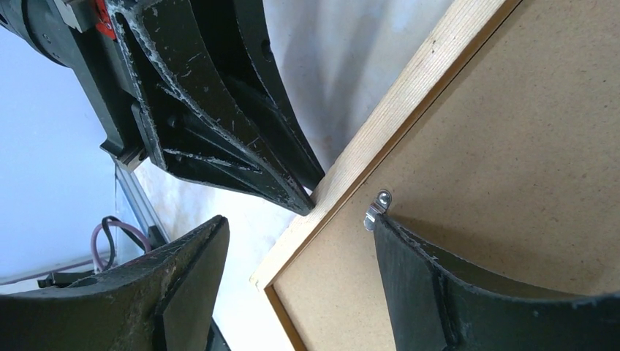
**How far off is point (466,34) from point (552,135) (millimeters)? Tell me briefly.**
distance from point (552,135) to point (466,34) is roughly 43 mm

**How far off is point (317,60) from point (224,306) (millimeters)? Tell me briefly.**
distance from point (224,306) to point (317,60) is roughly 265 mm

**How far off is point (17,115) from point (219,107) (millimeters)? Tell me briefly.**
distance from point (219,107) to point (17,115) is roughly 523 mm

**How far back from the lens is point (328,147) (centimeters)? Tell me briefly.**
The estimated depth of point (328,147) from the camera is 18.4 cm.

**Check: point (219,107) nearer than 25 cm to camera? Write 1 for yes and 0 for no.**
1

